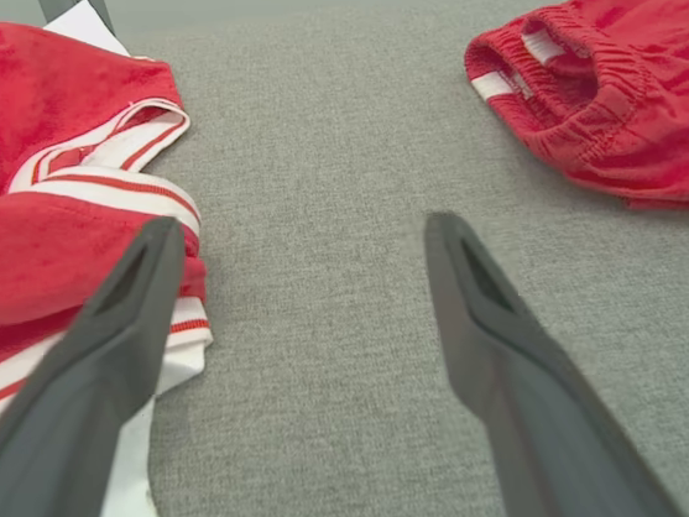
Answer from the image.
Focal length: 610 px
Point (184, 374) lies at roughly 7.6 inches from the camera.
Point (669, 103) appears at a camera distance of 8.7 inches.
From the viewpoint of this photo, point (549, 476) is 2.8 inches away.
From the viewpoint of this photo, point (188, 21) is 27.7 inches away.
From the viewpoint of this photo, point (285, 271) is 8.8 inches away.
Looking through the camera, point (646, 403) is about 7.5 inches away.
